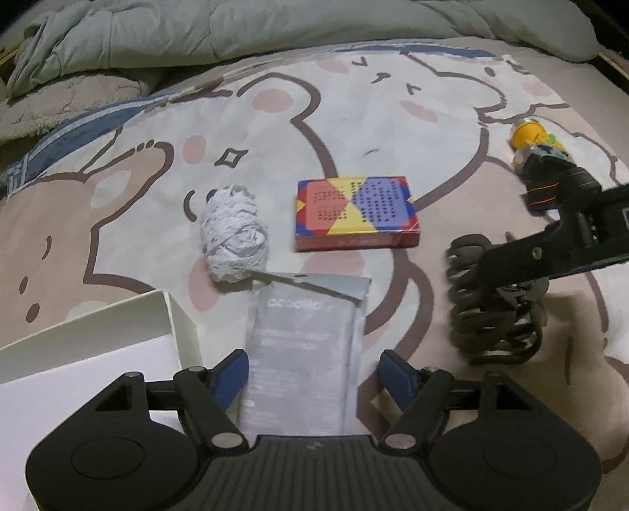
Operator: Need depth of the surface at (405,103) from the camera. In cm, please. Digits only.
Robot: 28
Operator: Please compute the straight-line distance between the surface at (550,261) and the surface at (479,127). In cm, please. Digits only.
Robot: 28
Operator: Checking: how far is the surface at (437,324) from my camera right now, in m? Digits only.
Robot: 0.18
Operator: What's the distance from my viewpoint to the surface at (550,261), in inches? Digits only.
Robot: 3
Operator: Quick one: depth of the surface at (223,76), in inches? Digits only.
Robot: 12
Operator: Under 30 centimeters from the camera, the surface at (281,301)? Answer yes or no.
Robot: Yes
